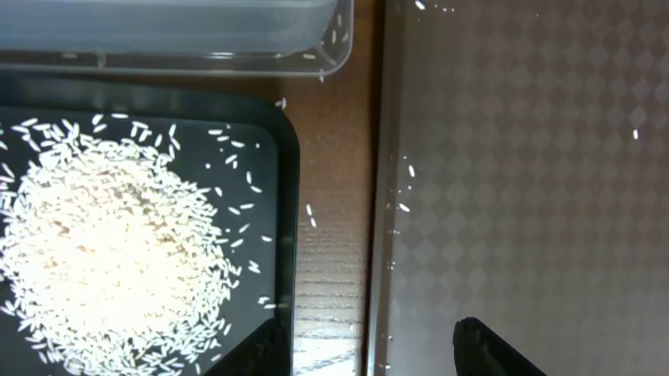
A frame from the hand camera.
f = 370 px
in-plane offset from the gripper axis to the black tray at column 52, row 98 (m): 0.148 left / 0.042 up
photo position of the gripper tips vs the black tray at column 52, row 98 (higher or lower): lower
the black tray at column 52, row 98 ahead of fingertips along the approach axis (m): 0.106
